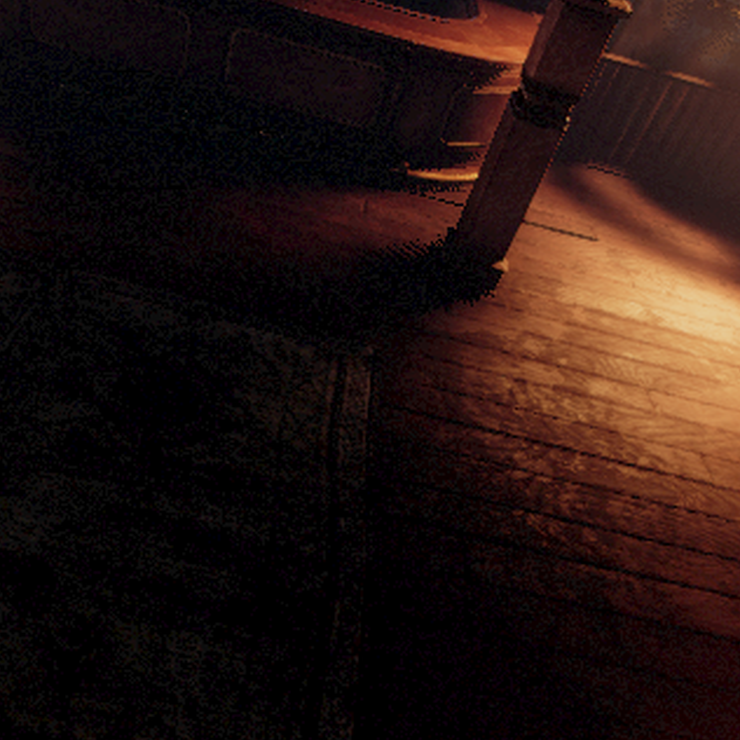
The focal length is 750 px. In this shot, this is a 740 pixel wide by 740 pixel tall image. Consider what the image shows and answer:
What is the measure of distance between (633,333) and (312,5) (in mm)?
2989

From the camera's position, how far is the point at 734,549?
373 cm

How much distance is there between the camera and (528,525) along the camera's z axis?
344 centimetres

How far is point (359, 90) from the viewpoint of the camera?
548 cm

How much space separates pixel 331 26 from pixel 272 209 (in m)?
1.28

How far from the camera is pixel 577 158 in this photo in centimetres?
736

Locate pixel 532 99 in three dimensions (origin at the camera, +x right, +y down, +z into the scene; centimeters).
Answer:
(83, -140, 434)

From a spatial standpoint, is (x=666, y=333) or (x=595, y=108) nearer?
(x=666, y=333)

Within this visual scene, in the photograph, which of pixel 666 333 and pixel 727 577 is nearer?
pixel 727 577

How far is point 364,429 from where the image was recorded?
359 centimetres

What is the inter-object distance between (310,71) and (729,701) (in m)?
4.50

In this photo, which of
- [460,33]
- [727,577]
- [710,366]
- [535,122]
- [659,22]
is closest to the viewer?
[727,577]

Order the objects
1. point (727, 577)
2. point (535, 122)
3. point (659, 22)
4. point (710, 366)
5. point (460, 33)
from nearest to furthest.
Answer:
point (727, 577)
point (535, 122)
point (710, 366)
point (460, 33)
point (659, 22)

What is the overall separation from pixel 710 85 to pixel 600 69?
926mm

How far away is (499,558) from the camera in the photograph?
3218 mm

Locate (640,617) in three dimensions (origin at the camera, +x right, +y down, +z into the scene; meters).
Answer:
(1.11, 1.05, 3.18)

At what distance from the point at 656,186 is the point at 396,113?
301cm

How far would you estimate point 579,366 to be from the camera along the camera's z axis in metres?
4.63

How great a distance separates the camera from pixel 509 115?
177 inches

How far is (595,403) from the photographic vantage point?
437 centimetres

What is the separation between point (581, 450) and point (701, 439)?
84 cm

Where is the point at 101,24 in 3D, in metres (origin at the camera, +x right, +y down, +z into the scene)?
(-1.85, -2.31, 5.22)

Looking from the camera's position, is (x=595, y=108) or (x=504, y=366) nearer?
(x=504, y=366)
